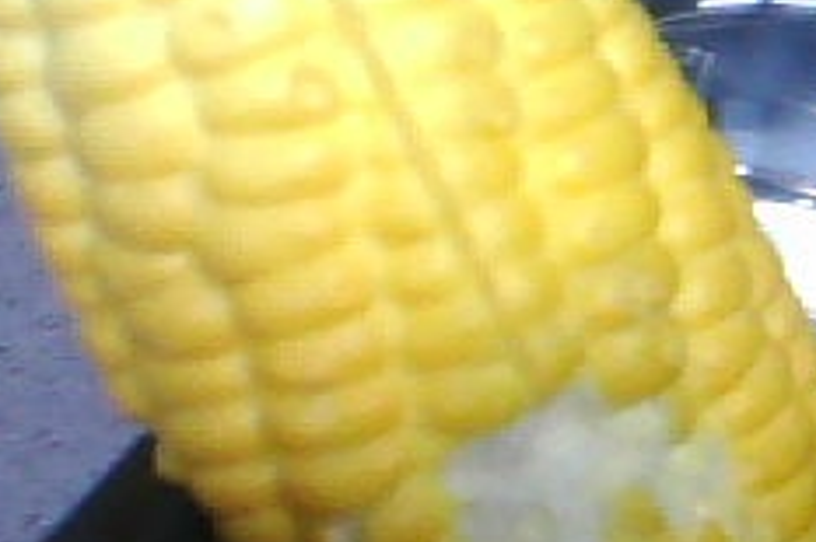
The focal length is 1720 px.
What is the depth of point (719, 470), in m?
0.10
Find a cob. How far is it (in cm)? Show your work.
Position in the image: (386, 204)
Opposite edges: (80, 317), (669, 57)
Size in pixels = √((669 − 80)² + (317 − 57)²) = 644 px
Real size ≈ 3.9 cm
Distance from the camera = focal length × real size ÷ size in pixels = 1720 × 3.9 ÷ 644 = 10.4 cm
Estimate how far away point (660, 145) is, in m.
0.10
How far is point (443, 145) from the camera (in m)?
0.10
